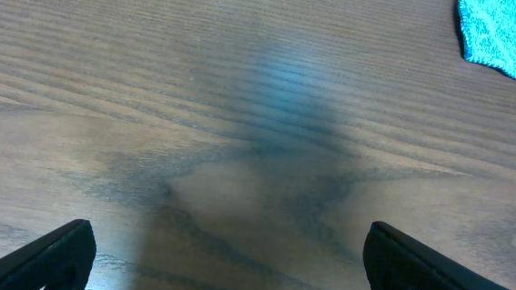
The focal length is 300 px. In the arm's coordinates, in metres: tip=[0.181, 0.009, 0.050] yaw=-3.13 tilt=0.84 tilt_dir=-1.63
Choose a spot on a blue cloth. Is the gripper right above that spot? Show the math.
Blue cloth: at (486, 3)
Going straight down, the gripper lands at: (214, 241)
Offset right in the image ≈ 0.206 m
Offset up in the image ≈ 0.176 m
Image right, in the arm's axes = (cos(yaw), sin(yaw)) = (cos(-3.13), sin(-3.13)) = (-1.000, -0.012)
Image up, in the arm's axes = (-sin(yaw), cos(yaw)) = (0.012, -1.000)
Move = offset right * image right + offset up * image up = 0.206 * (-1.000, -0.012) + 0.176 * (0.012, -1.000) = (-0.204, -0.178) m
Goal = tip + move = (0.181, 0.009) + (-0.204, -0.178) = (-0.023, -0.169) m
Distance to move = sqrt((-0.204)^2 + (-0.178)^2) = 0.271 m
Lined up (within 0.02 m)? 0.271 >= 0.02, so no
